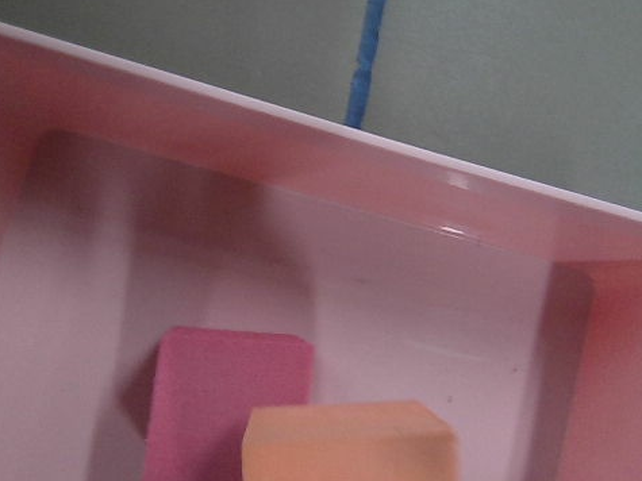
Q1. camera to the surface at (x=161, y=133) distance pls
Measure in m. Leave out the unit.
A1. 0.277

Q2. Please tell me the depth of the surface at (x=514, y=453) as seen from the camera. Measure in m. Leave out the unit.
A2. 0.334

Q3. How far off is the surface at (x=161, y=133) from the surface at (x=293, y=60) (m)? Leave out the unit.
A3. 0.092

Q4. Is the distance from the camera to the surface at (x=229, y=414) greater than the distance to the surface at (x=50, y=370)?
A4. no

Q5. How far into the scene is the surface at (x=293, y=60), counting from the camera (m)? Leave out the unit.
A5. 0.332

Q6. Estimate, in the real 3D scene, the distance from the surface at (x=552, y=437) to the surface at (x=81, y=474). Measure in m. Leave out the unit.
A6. 0.241

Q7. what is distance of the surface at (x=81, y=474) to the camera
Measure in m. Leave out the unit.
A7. 0.297

